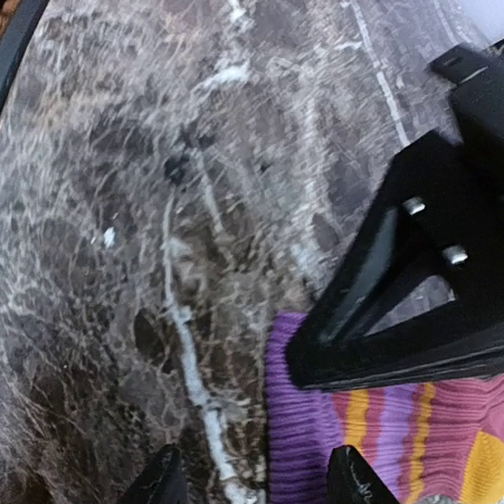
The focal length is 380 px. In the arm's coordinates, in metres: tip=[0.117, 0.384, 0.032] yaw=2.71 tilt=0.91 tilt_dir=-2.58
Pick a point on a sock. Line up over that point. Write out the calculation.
Sock: at (434, 438)
Spot straight below the gripper: (218, 449)
Error right in the image ≈ 0.115 m
Error up in the image ≈ -0.012 m, ignoring height (the point only appears above the landing spot because of the viewpoint)
Image right, in the arm's axes = (cos(yaw), sin(yaw)) = (cos(2.71), sin(2.71)) = (-0.908, 0.418)
Image up, in the arm's axes = (-sin(yaw), cos(yaw)) = (-0.418, -0.908)
Move = error right · image right + error up · image up = 0.115 · (-0.908, 0.418) + (-0.012) · (-0.418, -0.908) = (-0.099, 0.059) m
New position = tip + move = (0.117, 0.384) + (-0.099, 0.059) = (0.018, 0.443) m
Distance to move = √((-0.099)² + 0.059²) = 0.115 m
Lined up to begin with (within 0.02 m)? 0.115 ≥ 0.02, so no
